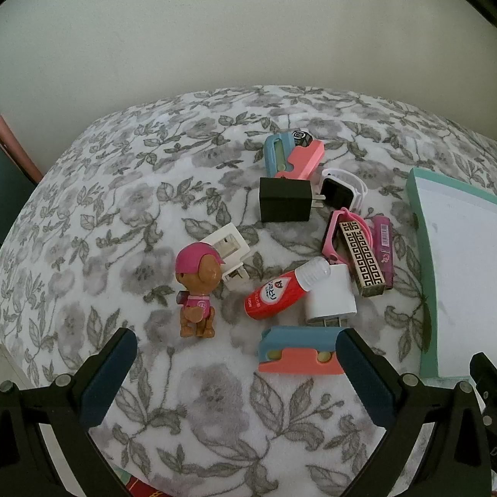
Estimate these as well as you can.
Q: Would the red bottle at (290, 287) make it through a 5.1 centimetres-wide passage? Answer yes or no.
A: Yes.
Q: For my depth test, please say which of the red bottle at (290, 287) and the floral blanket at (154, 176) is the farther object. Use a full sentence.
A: Checking the red bottle at (290, 287) against the floral blanket at (154, 176), the farther from the camera turns out to be the floral blanket.
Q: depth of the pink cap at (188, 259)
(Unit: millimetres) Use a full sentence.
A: Measured from the camera, the pink cap at (188, 259) is 175 millimetres away.
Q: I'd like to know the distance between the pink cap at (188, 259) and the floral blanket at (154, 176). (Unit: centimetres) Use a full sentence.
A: The distance of the pink cap at (188, 259) from the floral blanket at (154, 176) is about 21.3 centimetres.
